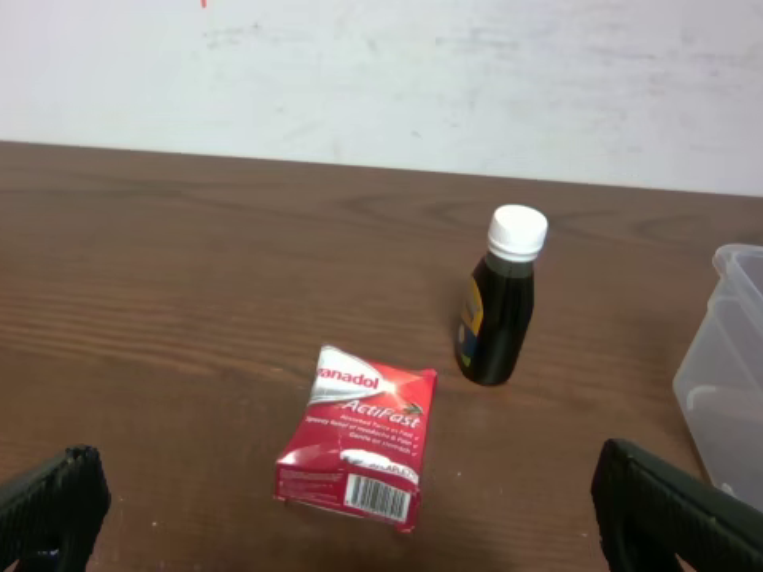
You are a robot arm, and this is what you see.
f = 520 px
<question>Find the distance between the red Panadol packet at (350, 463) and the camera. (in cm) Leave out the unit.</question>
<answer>24.1</answer>
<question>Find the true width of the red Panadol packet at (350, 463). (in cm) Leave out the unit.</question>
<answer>6.1</answer>
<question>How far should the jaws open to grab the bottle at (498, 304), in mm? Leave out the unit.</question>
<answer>36</answer>
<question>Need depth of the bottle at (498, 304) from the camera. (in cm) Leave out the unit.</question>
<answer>29.0</answer>
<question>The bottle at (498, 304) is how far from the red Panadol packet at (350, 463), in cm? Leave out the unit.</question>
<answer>12.2</answer>
